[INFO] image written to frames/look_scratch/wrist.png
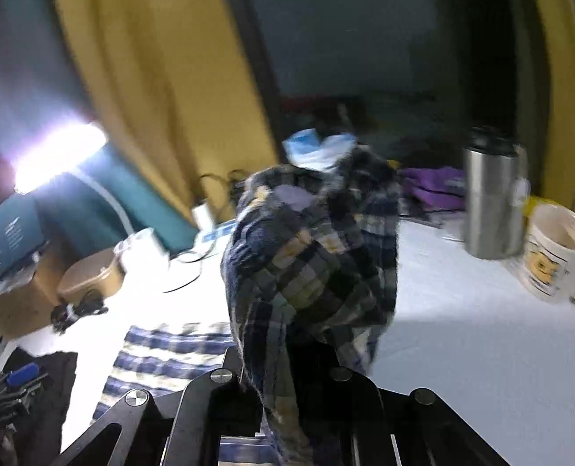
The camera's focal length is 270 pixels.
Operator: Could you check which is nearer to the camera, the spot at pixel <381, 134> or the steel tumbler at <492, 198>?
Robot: steel tumbler at <492, 198>
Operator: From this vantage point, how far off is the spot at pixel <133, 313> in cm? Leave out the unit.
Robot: 39.9
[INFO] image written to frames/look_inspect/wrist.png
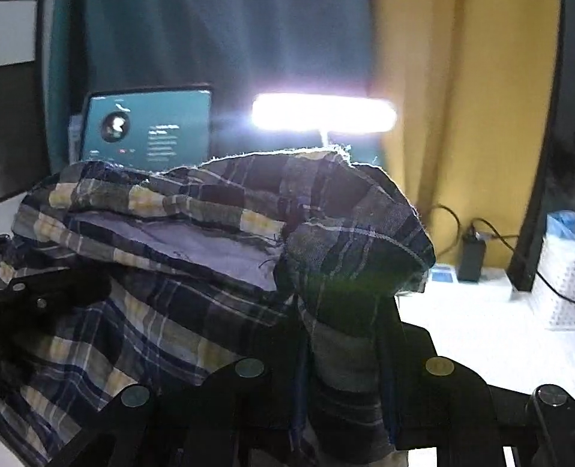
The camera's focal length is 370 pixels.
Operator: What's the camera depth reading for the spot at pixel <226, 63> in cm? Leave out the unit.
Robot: 53.3
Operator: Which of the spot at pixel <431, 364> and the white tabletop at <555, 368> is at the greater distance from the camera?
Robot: white tabletop at <555, 368>
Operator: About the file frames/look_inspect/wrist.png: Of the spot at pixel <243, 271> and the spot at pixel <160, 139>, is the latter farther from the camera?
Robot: Yes
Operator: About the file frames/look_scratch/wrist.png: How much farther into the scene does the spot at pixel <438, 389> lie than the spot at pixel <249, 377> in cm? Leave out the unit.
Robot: 12.0
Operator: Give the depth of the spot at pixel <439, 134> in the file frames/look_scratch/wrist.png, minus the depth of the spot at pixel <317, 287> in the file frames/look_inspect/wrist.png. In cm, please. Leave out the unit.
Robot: 39.2
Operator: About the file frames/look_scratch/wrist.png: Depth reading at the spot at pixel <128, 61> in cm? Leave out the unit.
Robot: 31.7
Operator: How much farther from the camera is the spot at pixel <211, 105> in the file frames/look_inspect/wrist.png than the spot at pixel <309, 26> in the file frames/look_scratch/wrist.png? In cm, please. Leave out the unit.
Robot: 19.4
